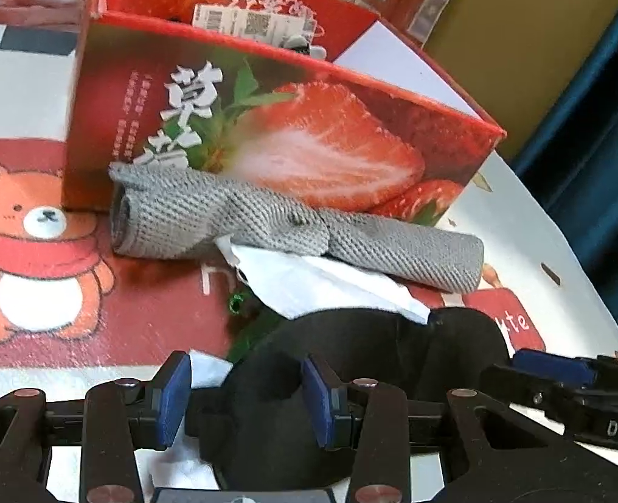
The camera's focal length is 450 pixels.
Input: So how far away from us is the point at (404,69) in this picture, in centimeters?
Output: Its depth is about 39.3 centimeters.
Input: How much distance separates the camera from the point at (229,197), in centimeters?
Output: Maybe 23.8 centimeters.
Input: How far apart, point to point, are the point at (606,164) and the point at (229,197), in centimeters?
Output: I'd say 59.3 centimeters.
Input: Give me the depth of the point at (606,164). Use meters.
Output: It's 0.554 meters away.
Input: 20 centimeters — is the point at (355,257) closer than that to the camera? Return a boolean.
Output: false
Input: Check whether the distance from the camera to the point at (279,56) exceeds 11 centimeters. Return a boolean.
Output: true
